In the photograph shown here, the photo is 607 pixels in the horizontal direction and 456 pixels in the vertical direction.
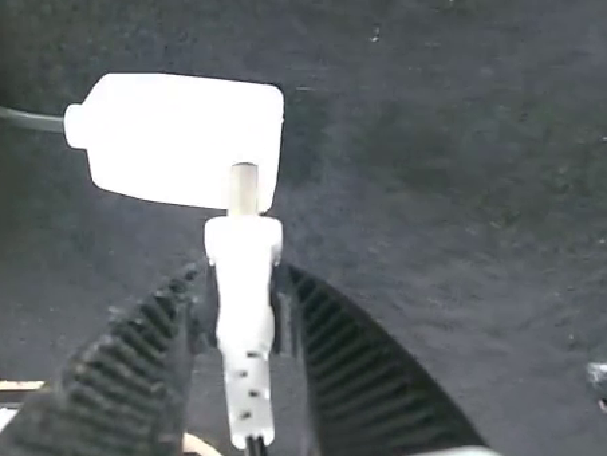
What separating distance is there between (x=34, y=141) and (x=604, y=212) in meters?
0.163

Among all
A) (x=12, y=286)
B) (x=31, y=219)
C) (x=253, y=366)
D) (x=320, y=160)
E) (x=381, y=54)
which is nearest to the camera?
(x=253, y=366)

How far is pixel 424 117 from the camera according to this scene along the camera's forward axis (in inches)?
6.24

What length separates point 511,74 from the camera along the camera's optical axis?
0.149 meters

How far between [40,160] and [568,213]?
0.502 ft

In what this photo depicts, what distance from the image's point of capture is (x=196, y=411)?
0.252 m

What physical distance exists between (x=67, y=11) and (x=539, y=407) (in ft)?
0.667

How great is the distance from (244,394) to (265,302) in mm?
19

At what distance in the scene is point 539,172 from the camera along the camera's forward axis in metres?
0.166

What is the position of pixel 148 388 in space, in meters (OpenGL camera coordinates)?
(-0.024, -0.025, -0.094)

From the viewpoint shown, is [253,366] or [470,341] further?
[470,341]

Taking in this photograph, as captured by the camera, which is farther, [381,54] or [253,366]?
[381,54]

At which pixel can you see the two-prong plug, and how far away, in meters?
[243, 246], 0.126 meters

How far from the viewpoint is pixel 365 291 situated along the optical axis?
7.86 inches

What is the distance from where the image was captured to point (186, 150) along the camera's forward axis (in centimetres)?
13.7

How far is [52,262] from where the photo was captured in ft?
0.673

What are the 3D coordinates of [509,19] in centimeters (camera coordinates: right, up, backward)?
(4.7, 4.8, -14.1)

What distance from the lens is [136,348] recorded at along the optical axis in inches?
4.02
